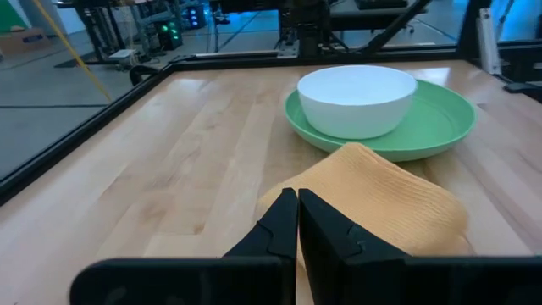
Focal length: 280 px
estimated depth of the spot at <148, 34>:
432.2 cm.
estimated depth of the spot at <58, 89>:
337.9 cm.
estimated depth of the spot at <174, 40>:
448.6 cm.
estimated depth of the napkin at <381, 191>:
21.5 cm.
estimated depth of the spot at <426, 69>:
61.3 cm.
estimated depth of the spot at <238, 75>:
66.2 cm.
